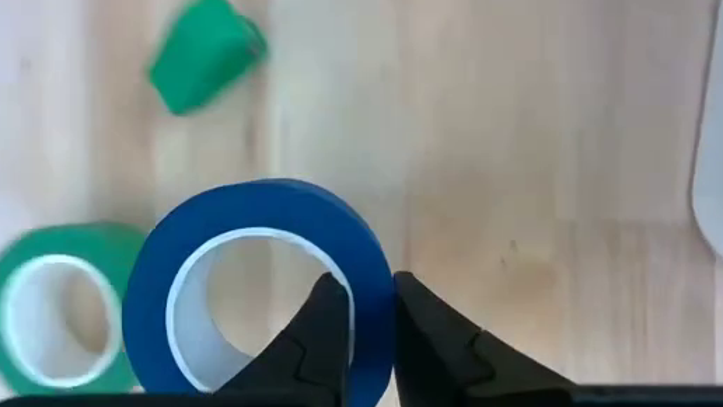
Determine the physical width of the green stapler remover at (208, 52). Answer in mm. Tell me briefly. The green stapler remover at (208, 52) is approximately 26 millimeters in width.
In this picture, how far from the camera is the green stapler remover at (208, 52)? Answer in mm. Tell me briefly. Looking through the camera, the green stapler remover at (208, 52) is about 135 millimeters away.
